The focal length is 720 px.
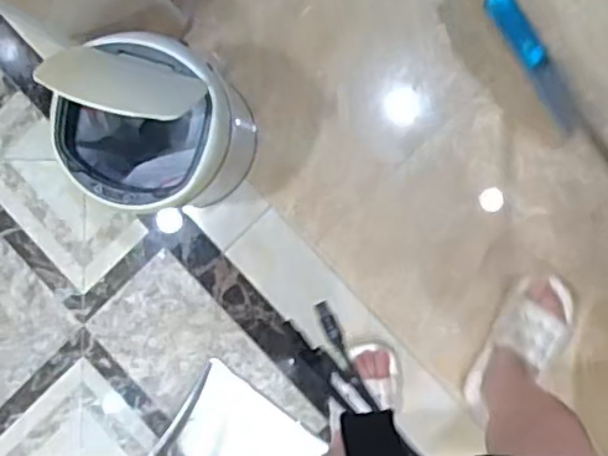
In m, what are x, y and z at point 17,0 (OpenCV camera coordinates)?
(-0.322, -0.256, 0.799)

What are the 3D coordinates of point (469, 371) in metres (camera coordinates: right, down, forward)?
(0.284, 0.245, 1.252)

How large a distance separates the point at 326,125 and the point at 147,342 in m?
0.51

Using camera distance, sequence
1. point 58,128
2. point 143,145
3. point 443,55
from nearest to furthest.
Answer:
point 58,128, point 143,145, point 443,55

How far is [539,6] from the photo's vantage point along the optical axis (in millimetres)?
1212

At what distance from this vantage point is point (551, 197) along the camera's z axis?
1.24 m

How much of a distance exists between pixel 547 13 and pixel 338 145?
1.334ft

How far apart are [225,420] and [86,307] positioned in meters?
0.33

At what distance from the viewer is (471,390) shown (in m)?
1.25

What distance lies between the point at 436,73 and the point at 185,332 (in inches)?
25.08

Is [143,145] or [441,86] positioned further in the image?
[441,86]

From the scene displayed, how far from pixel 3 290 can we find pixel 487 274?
0.89 metres

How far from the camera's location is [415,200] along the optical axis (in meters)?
1.27

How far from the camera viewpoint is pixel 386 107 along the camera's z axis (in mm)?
1266

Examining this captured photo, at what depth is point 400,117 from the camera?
4.150 feet

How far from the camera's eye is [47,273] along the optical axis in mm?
1329

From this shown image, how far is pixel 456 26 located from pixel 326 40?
221 millimetres

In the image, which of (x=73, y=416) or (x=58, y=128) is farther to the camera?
(x=73, y=416)

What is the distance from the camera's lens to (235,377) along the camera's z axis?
4.305 feet

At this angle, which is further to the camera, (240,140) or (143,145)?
(240,140)

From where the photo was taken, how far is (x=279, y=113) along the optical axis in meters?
1.27

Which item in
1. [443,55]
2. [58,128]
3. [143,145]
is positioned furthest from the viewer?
[443,55]

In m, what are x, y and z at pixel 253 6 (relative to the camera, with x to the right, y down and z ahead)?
(-0.089, -0.389, 1.266)
